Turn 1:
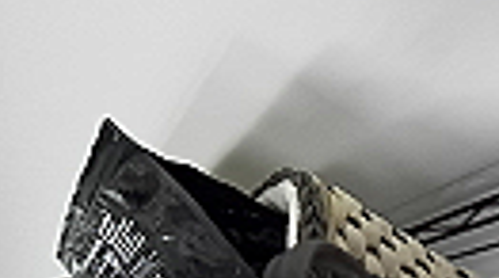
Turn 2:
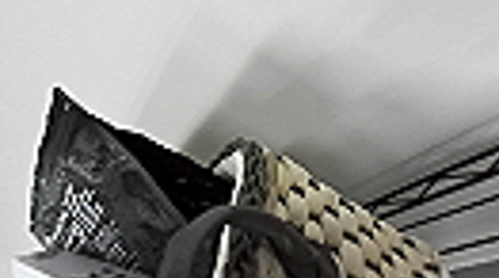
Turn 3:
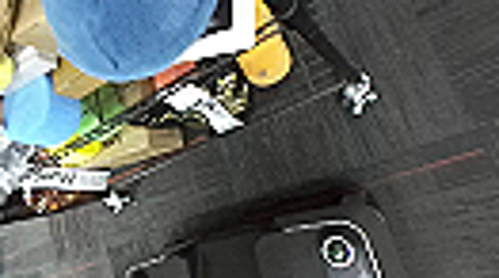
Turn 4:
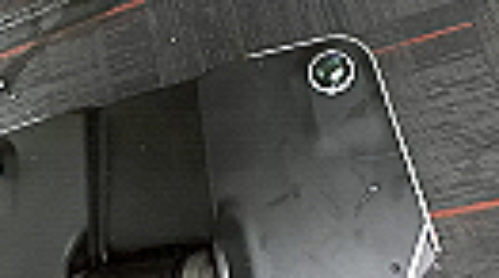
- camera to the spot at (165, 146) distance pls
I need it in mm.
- Roughly 492 millimetres
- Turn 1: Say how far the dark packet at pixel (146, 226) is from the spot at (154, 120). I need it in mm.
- Roughly 172 millimetres
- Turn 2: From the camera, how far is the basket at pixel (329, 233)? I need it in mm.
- Roughly 202 millimetres
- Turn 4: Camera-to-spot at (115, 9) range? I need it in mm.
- Roughly 800 millimetres
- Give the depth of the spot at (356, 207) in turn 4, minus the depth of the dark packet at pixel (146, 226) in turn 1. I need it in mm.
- 162 millimetres
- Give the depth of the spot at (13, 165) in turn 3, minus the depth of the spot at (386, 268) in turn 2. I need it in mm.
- 362 millimetres
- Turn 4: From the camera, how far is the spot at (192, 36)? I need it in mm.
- Roughly 765 millimetres
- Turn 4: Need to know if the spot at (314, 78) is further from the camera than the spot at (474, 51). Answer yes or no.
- No
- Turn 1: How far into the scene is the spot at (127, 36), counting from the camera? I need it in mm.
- Roughly 314 millimetres
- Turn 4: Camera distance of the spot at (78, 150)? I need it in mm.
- Roughly 479 millimetres
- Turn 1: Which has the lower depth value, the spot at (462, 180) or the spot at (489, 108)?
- The spot at (489, 108)
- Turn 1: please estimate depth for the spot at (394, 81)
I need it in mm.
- Roughly 290 millimetres
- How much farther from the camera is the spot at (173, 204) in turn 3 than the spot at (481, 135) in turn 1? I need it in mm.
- 842 millimetres
